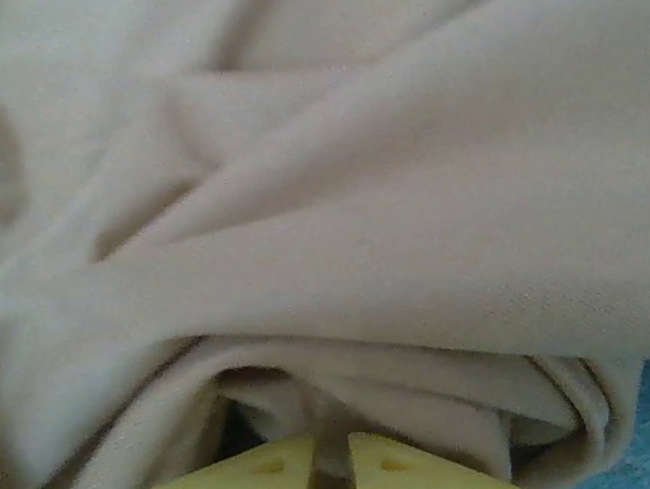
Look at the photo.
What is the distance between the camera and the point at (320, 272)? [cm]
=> 9.1 cm
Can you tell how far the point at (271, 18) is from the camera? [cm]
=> 15.3 cm
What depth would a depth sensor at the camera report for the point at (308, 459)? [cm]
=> 8.0 cm
